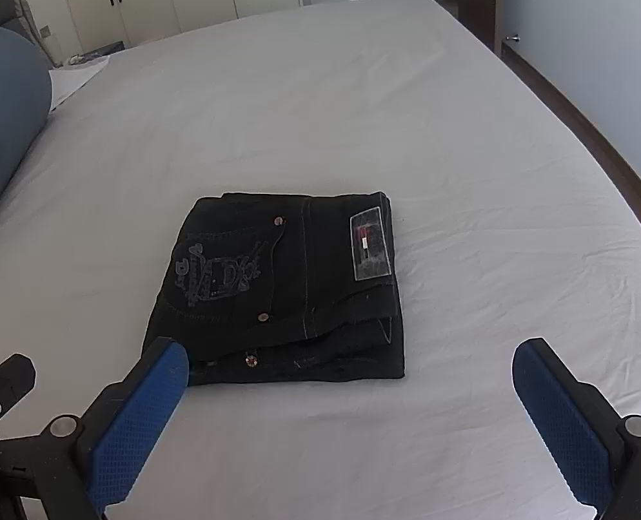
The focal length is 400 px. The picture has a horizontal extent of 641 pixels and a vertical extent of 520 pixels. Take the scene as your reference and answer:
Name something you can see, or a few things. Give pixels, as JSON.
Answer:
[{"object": "white bed", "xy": [425, 135]}, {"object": "black pants", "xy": [284, 287]}]

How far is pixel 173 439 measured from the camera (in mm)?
314

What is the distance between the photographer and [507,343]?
0.322 meters

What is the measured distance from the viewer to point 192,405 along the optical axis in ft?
1.098

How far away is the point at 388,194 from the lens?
48.1 centimetres

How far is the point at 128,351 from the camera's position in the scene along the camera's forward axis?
38.9cm
